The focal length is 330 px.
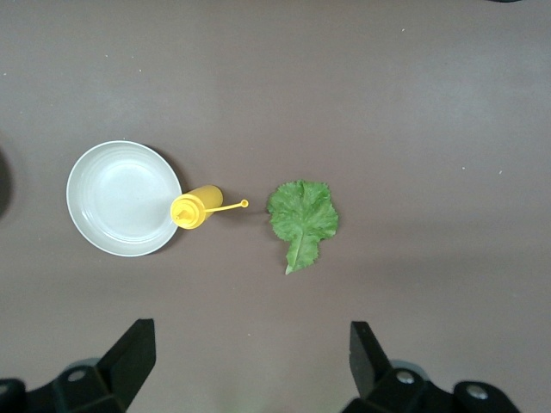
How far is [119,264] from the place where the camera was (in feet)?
1.993

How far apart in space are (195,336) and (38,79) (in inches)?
20.77

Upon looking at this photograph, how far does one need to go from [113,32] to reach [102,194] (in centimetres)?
27.0

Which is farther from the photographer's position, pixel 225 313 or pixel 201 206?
pixel 225 313

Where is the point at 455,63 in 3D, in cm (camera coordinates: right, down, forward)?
(29.1, -23.7, 53.9)

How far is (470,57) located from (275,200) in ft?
1.299

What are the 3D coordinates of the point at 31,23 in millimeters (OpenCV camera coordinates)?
(-399, -299, 537)

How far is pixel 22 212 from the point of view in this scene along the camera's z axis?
59.3cm

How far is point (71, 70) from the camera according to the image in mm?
549

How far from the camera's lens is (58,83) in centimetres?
55.3

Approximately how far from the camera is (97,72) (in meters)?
0.549

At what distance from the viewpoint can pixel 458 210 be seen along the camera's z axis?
1.908ft

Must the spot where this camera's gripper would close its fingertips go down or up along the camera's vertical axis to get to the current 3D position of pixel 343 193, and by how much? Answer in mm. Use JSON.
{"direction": "up", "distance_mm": 85}

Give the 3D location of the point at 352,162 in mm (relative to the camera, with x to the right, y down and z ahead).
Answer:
(128, -78, 570)

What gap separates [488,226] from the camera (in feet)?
1.922

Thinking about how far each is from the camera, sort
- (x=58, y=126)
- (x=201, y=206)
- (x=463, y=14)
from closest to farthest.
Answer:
1. (x=201, y=206)
2. (x=463, y=14)
3. (x=58, y=126)

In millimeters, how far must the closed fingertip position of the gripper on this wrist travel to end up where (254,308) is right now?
474

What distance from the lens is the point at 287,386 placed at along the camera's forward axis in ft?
2.125

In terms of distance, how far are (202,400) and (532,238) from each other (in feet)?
2.264

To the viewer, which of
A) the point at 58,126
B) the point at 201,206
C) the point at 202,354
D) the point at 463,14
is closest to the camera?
the point at 201,206

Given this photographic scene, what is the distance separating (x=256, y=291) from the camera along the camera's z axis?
0.613 m

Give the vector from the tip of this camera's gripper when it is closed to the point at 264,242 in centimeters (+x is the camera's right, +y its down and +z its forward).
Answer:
(-1.2, 0.1, 43.3)

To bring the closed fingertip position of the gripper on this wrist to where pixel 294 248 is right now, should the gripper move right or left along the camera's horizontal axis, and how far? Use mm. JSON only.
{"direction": "right", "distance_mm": 41}

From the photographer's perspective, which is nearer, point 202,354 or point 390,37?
point 390,37

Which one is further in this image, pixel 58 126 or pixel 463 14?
pixel 58 126

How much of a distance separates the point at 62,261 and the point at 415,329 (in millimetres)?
668

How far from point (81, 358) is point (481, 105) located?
863 millimetres
